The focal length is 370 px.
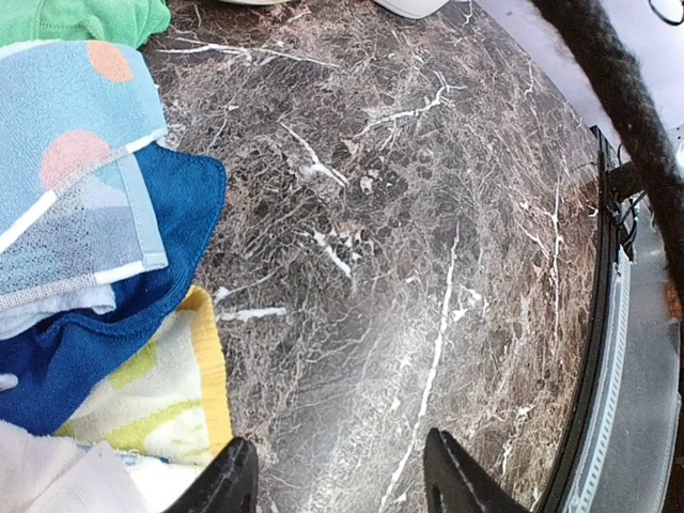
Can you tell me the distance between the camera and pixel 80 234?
0.15 metres

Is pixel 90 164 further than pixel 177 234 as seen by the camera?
No

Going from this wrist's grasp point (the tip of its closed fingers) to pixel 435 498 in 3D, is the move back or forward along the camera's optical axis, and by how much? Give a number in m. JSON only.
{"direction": "back", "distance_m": 0.023}

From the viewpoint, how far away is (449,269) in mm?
301

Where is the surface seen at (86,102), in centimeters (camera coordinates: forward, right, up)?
(16.2, -14.0, 8.8)

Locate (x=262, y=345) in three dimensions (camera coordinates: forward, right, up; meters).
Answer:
(0.214, -0.043, -0.053)

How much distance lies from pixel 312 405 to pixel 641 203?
36.93 inches

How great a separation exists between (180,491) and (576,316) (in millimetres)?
443

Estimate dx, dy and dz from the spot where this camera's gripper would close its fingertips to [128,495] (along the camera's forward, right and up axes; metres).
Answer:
(0.028, -0.092, -0.050)

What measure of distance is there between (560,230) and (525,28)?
53.7 cm

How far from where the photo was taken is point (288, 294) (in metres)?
0.23

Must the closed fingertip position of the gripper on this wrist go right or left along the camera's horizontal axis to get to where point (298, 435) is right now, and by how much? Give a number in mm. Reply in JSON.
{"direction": "left", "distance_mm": 23}

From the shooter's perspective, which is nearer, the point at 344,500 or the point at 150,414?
the point at 150,414

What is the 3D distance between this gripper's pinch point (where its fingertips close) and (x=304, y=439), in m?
0.13

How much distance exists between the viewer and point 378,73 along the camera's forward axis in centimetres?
34.6

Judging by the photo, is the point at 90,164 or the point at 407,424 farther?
the point at 407,424

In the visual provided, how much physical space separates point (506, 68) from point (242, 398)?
2.003 ft

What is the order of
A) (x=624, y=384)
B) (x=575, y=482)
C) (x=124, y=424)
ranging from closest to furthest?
1. (x=124, y=424)
2. (x=575, y=482)
3. (x=624, y=384)

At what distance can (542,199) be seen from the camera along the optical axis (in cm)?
41.6

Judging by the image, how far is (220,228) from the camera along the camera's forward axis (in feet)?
0.74

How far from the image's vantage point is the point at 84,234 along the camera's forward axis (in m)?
0.15

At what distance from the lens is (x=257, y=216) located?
23.9 cm

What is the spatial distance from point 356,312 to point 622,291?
1.642 feet

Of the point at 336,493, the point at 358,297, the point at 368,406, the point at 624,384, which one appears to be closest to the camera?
the point at 336,493

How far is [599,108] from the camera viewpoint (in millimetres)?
660

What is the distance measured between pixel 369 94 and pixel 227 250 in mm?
210

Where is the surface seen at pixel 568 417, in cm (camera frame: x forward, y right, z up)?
(32.2, 26.0, -17.6)
